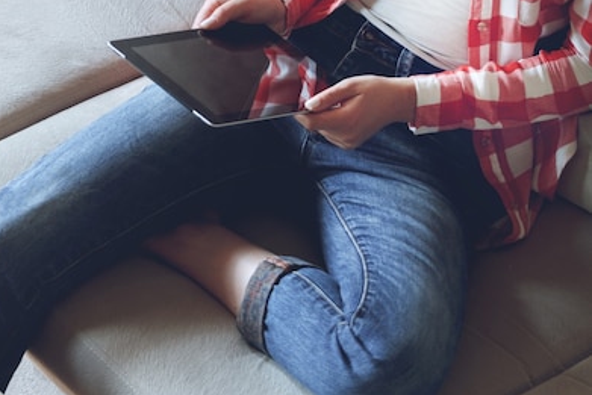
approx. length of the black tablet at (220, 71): 0.8 feet
